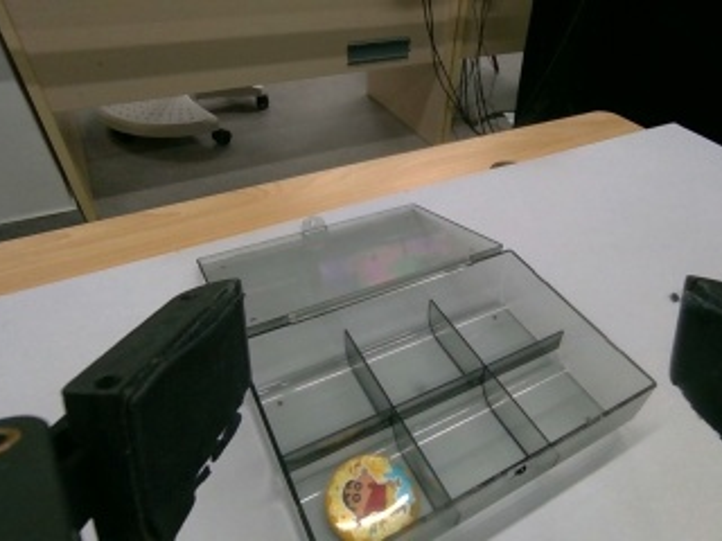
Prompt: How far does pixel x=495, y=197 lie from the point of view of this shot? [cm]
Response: 44.5

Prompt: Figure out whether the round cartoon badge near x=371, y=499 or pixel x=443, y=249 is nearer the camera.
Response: round cartoon badge near x=371, y=499

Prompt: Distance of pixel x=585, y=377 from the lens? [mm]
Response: 279

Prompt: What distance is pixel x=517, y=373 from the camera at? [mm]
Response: 292

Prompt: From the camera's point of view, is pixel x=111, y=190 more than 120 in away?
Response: No

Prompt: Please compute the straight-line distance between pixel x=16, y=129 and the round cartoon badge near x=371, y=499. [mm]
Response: 1384

